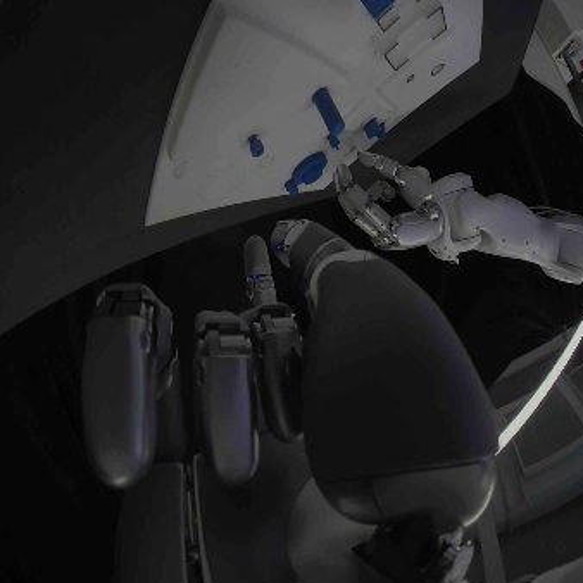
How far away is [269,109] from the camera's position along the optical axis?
0.173 metres

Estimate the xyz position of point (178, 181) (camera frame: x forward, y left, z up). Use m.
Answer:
(0.209, 0.114, 0.087)

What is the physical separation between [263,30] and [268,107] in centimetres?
6.6

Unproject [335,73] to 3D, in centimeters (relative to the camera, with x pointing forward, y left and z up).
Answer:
(16.8, -3.6, 15.4)

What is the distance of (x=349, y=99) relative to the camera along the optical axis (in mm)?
230

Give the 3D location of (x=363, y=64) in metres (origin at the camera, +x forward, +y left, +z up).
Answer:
(0.184, -0.068, 0.184)

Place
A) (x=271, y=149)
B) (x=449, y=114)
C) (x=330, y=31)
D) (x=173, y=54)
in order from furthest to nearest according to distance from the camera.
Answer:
(x=449, y=114), (x=271, y=149), (x=330, y=31), (x=173, y=54)

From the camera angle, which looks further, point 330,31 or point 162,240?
point 162,240

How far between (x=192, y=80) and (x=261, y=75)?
4.8 cm

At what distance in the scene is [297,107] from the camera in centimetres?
19.1

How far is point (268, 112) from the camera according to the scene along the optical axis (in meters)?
0.177

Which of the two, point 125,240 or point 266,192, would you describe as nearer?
point 125,240

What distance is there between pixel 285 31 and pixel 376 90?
16.7 cm

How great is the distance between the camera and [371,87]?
22.5 centimetres

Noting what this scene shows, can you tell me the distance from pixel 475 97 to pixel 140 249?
74.5 cm

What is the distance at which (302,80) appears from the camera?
0.159m

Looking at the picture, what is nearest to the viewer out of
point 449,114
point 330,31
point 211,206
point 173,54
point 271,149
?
point 173,54

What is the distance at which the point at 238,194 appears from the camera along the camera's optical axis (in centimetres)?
30.8

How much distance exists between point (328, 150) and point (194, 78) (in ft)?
0.849

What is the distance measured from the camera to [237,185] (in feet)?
0.936

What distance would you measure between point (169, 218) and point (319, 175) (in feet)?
0.755

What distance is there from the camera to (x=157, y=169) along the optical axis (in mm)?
177

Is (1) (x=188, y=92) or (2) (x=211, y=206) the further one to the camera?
(2) (x=211, y=206)
